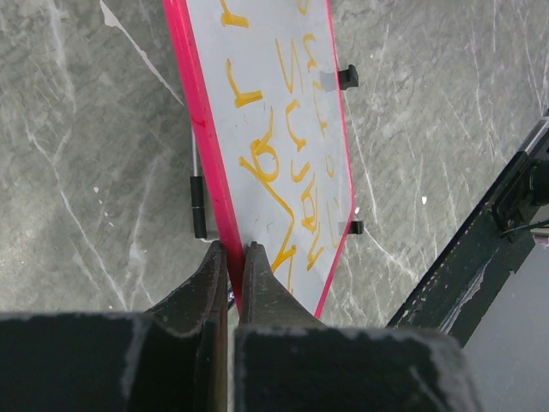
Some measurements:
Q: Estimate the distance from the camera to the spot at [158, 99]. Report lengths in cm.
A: 30.6
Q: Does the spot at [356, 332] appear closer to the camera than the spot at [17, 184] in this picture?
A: Yes
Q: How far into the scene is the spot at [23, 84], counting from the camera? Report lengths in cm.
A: 25.9
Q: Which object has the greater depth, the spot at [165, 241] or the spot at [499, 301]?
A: spot at [499, 301]
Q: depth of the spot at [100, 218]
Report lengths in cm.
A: 28.7
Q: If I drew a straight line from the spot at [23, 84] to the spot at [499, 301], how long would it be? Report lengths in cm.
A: 61.7
